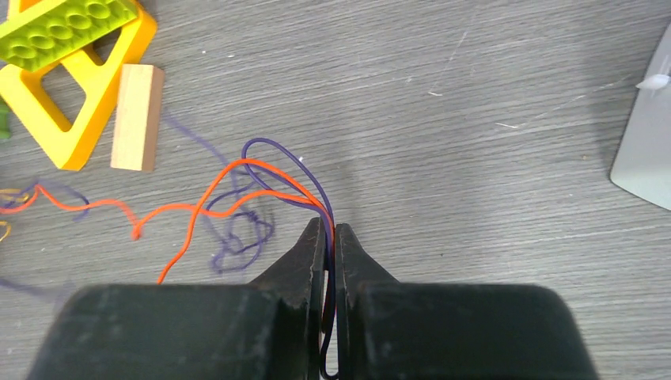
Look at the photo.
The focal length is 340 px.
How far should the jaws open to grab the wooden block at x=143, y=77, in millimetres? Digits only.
29
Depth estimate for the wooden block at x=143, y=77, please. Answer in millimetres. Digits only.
240
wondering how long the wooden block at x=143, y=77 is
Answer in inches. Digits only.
2.9
